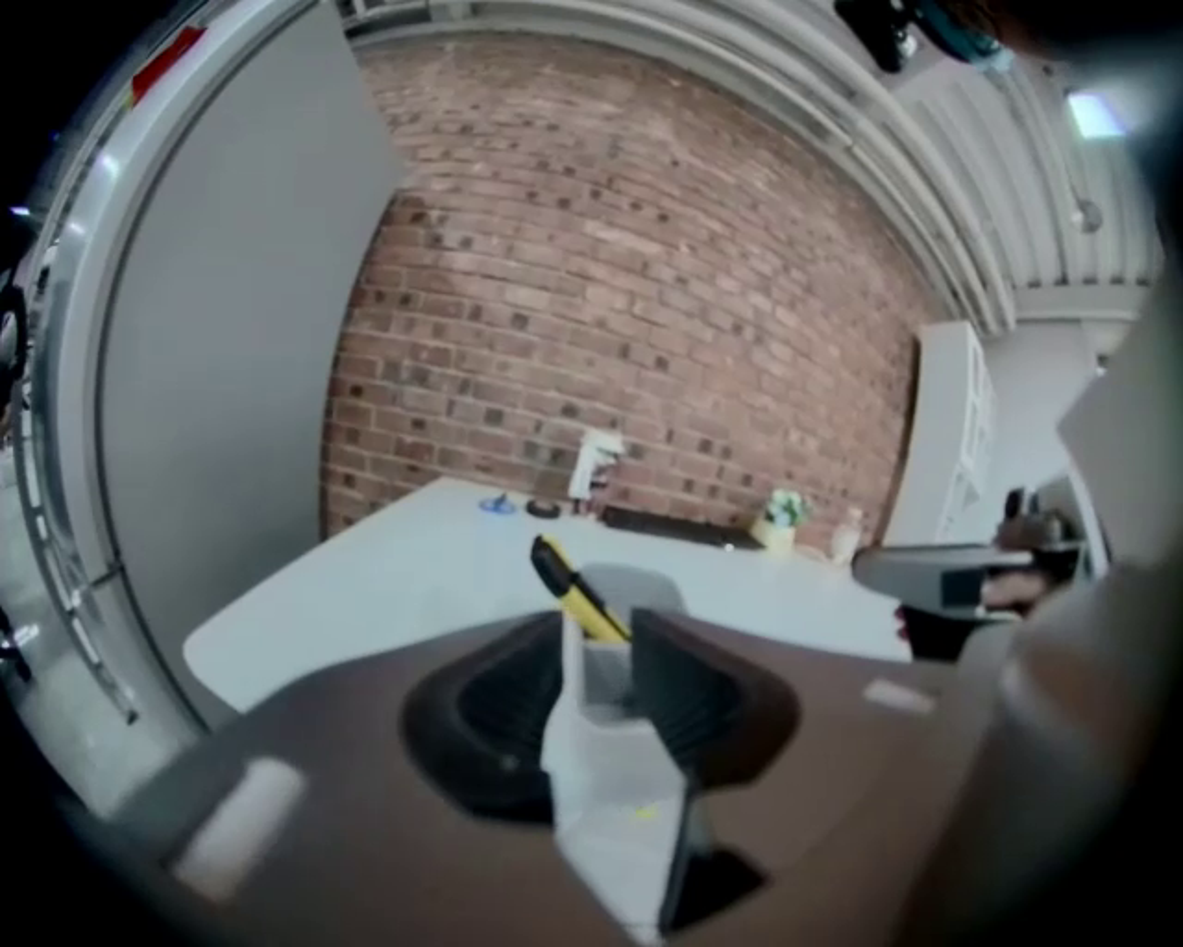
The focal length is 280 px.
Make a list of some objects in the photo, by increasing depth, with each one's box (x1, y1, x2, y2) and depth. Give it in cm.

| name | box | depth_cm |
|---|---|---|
| clear plastic bottle | [830, 507, 863, 566] | 60.2 |
| black keyboard | [601, 507, 762, 549] | 60.7 |
| green potted plant | [750, 488, 810, 553] | 63.4 |

